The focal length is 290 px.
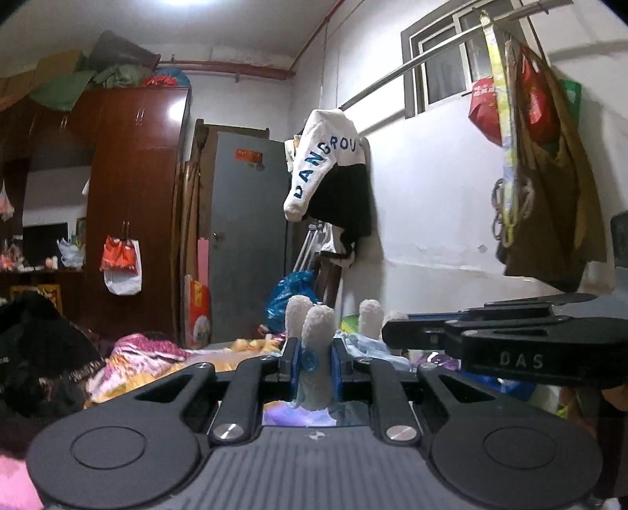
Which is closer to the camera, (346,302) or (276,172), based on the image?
(346,302)

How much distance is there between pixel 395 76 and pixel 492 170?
61.0 centimetres

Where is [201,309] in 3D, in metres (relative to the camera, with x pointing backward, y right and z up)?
(-2.496, -1.027, -0.274)

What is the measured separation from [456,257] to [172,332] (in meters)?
2.19

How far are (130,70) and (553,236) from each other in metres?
3.05

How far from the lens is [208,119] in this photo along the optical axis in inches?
102.86

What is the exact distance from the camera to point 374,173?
1458mm

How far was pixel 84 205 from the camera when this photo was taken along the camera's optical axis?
7.034 feet

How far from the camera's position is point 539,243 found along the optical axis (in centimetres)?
48.4

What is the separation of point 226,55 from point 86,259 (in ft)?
8.27

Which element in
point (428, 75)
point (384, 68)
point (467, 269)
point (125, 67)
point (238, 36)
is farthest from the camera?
point (238, 36)

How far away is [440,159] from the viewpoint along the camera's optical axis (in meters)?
1.03

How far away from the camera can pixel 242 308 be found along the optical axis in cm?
276.9

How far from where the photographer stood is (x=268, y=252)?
2844mm

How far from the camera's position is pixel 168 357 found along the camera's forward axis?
109.9 cm

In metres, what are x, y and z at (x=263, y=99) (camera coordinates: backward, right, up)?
(-2.782, -0.572, 1.996)

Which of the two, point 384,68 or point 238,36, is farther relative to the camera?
point 238,36

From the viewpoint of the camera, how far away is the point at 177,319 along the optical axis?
2.37 metres

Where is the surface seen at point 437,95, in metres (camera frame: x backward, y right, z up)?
(-1.098, 0.571, 0.866)

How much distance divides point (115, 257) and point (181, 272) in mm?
650

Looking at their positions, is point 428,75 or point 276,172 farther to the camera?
point 276,172

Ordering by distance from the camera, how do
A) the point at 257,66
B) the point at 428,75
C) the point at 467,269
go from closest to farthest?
1. the point at 467,269
2. the point at 428,75
3. the point at 257,66

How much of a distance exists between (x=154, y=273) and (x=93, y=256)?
1.899 feet
